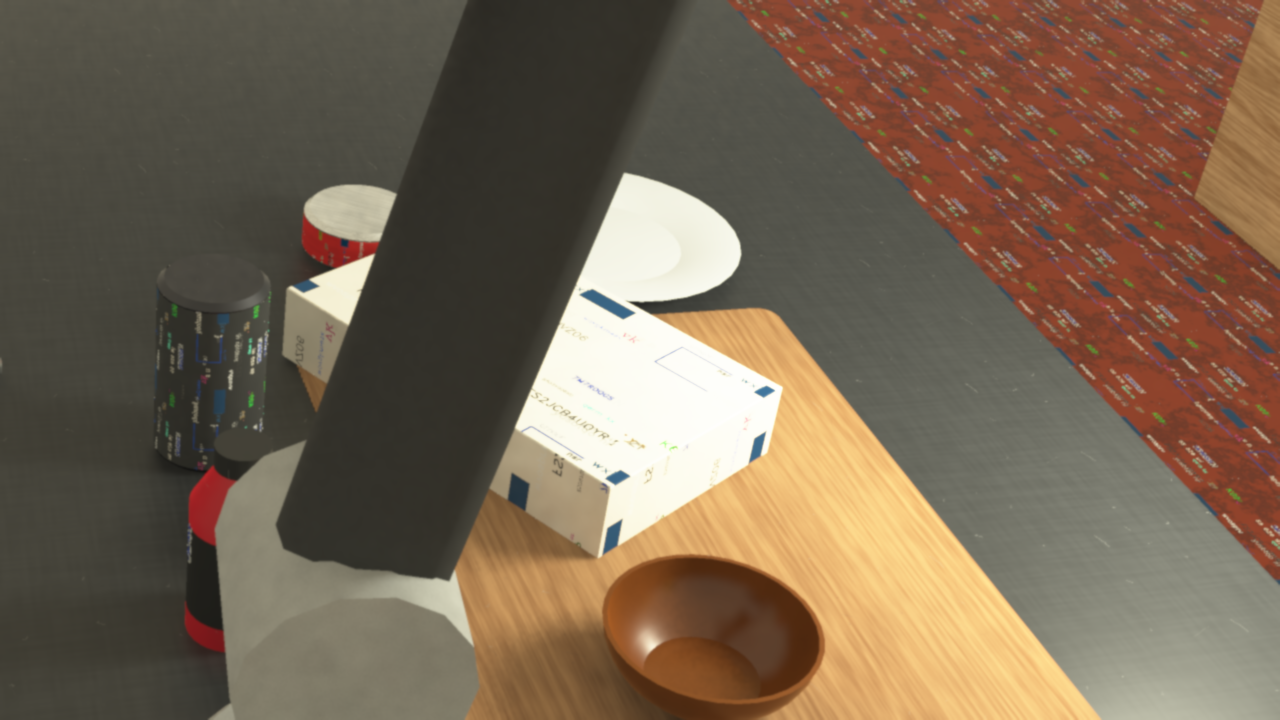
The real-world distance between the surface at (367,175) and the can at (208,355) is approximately 44.5 cm.
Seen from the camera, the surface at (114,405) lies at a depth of 117.2 cm.
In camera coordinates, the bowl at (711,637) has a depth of 106.0 cm.
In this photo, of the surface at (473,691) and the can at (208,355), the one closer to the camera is the surface at (473,691).
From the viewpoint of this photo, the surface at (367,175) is 149.7 cm away.
